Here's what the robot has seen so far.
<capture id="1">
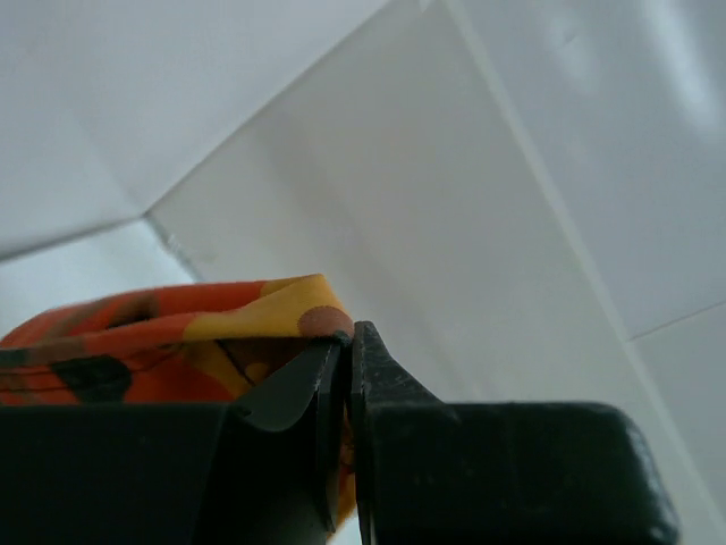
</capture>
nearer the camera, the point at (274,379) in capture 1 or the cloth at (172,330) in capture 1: The point at (274,379) in capture 1.
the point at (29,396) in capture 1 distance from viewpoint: 13.7 cm.
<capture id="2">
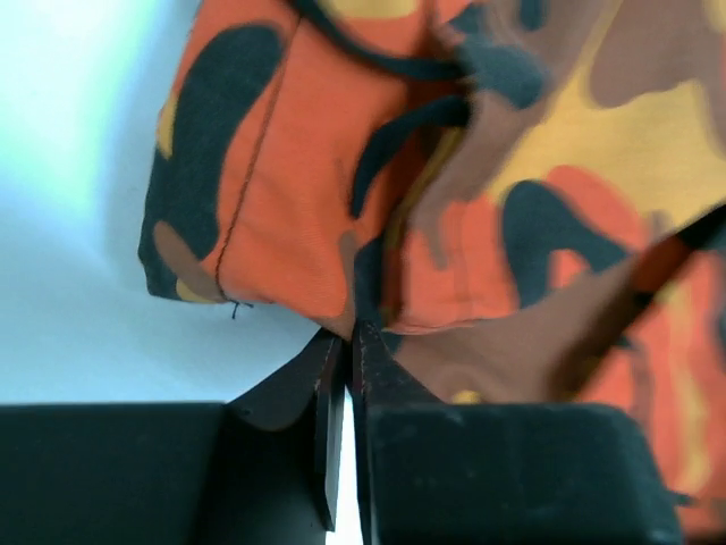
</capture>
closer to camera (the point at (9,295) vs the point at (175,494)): The point at (175,494).
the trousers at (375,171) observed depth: 15.0 cm.
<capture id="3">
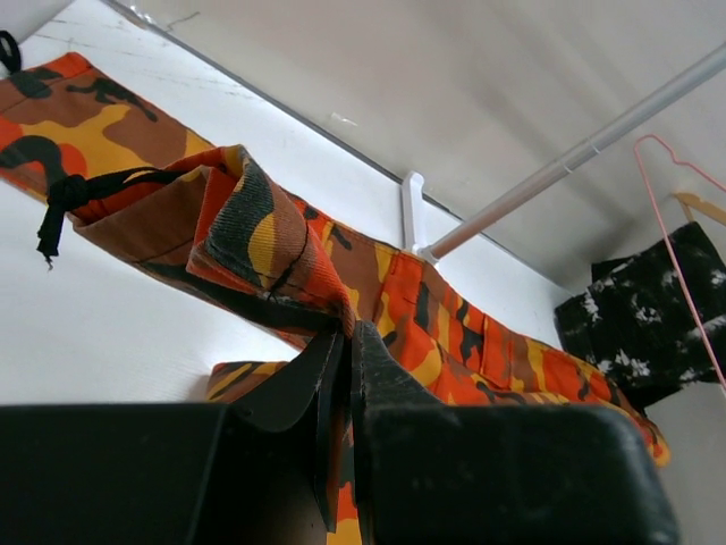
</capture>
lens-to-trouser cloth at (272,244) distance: 11.4 cm.
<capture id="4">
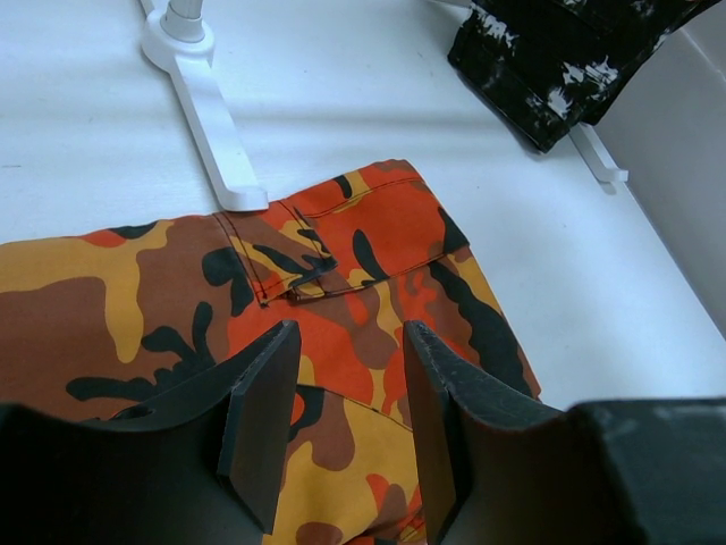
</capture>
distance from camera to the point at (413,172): 39.4 cm.
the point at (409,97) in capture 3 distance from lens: 66.4 cm.
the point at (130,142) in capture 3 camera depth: 47.5 cm.
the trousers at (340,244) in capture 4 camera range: 35.6 cm.
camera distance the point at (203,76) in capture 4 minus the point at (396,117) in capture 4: -11.7 cm.
